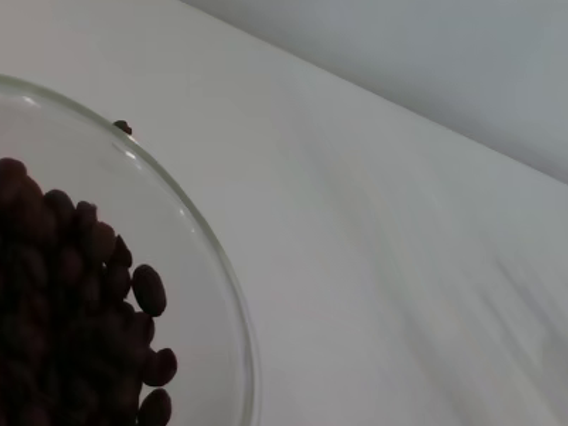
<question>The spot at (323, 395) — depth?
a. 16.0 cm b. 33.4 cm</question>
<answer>b.</answer>
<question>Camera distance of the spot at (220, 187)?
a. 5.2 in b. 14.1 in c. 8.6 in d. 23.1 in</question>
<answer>b.</answer>
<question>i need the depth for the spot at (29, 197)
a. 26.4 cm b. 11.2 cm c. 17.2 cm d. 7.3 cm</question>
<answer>c.</answer>
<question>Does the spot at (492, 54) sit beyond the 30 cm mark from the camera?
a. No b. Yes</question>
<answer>b.</answer>
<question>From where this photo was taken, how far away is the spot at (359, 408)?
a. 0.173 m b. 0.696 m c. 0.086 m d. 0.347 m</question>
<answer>d.</answer>
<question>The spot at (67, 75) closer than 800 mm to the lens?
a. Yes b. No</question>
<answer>a.</answer>
